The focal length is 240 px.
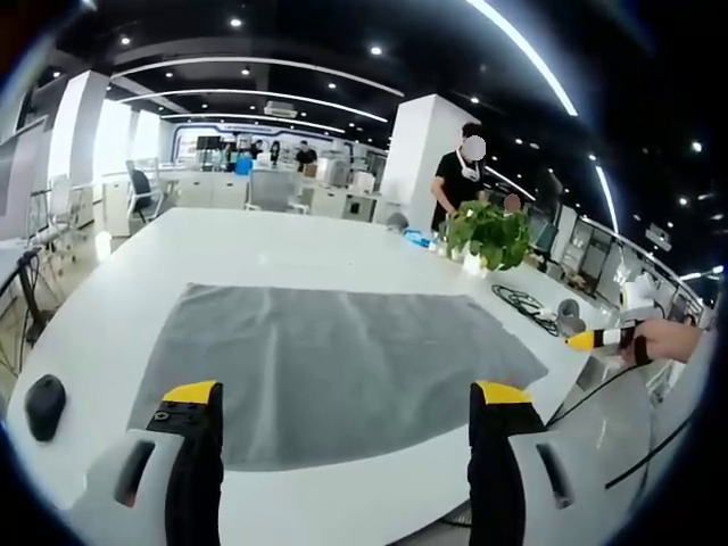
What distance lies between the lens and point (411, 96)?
3.651 m

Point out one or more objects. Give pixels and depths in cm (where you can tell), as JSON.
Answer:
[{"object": "mouse", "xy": [46, 406]}, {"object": "towel", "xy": [341, 364], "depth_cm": 31.9}]

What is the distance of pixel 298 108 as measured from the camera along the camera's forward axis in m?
5.453

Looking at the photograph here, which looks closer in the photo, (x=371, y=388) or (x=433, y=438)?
(x=433, y=438)

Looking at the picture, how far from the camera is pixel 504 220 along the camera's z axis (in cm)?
74.0

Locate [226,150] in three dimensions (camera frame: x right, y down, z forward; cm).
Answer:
(-314.5, -308.6, 466.9)

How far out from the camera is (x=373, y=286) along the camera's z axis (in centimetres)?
58.3

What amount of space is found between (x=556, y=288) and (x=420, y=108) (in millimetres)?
3626

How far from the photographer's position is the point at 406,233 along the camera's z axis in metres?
1.195

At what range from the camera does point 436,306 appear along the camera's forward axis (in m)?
0.553

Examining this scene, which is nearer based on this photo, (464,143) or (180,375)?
(180,375)

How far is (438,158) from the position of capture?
325.4 cm

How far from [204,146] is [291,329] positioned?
6.416 meters

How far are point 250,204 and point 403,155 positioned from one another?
2656 millimetres

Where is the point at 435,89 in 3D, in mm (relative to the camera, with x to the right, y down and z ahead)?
(1376, -3283, 3089)

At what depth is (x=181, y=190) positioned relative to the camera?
84.64 inches

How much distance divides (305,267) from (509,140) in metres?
5.189

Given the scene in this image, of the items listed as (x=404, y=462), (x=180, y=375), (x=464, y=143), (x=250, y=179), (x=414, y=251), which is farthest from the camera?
(x=250, y=179)
